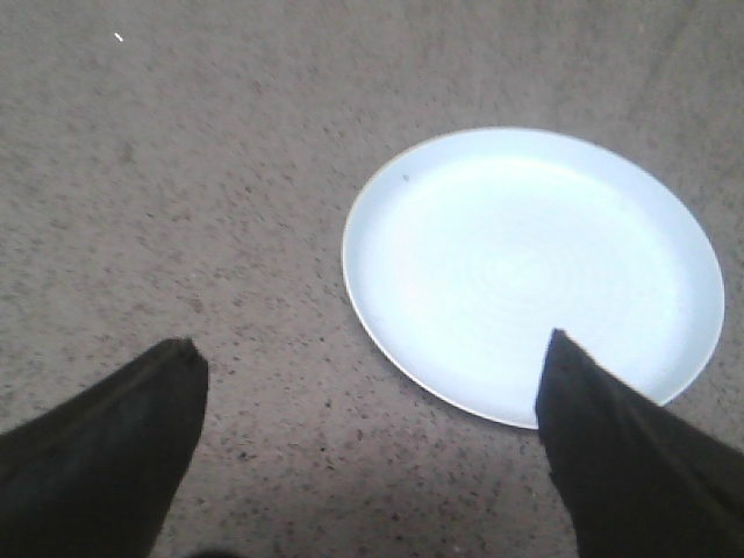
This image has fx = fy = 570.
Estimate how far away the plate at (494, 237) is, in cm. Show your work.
Real size ≈ 18.1 cm
Edges: (354, 305), (708, 240)
Apparent size = √((708 − 354)² + (305 − 240)²) = 360 px
Depth = focal length × real size ÷ apparent size = 570 × 18.1 ÷ 360 = 28.7 cm
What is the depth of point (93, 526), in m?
0.08
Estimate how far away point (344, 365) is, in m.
0.27
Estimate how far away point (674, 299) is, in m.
0.29
